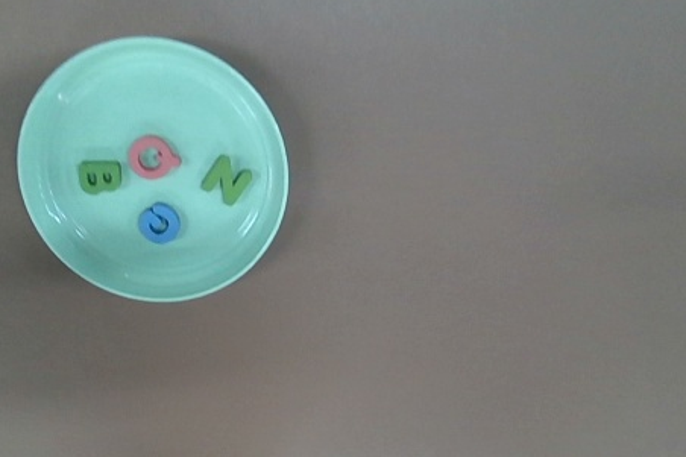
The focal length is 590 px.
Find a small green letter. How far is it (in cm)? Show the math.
Location: (220, 173)
Endpoints: (209, 169), (243, 190)
Size in pixels = sqrt((243 - 209)^2 + (190 - 169)^2) = 40 px
True size ≈ 3.0 cm
Depth = focal length * true size / size in pixels = 590 * 3.0 / 40 = 44.2 cm
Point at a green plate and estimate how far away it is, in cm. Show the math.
Location: (105, 199)
Endpoints: (18, 170), (287, 170)
Size in pixels = 287 - 18 = 269 px
True size ≈ 19.7 cm
Depth = focal length * true size / size in pixels = 590 * 19.7 / 269 = 43.2 cm
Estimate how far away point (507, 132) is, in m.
0.46
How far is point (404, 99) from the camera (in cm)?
44.4
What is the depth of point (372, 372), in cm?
54.8
